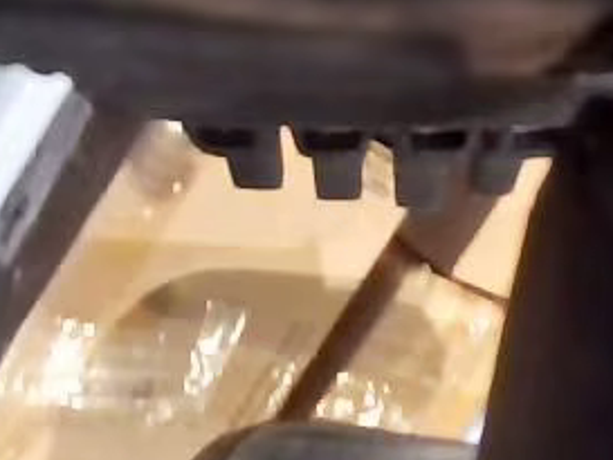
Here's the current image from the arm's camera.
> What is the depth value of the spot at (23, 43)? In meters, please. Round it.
0.06m
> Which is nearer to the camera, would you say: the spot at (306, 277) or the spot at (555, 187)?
the spot at (555, 187)
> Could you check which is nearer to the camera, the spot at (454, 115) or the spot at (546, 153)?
the spot at (454, 115)
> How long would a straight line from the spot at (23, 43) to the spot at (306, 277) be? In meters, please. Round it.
0.23m
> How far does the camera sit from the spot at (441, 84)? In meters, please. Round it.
0.06m
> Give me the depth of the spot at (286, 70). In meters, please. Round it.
0.07m
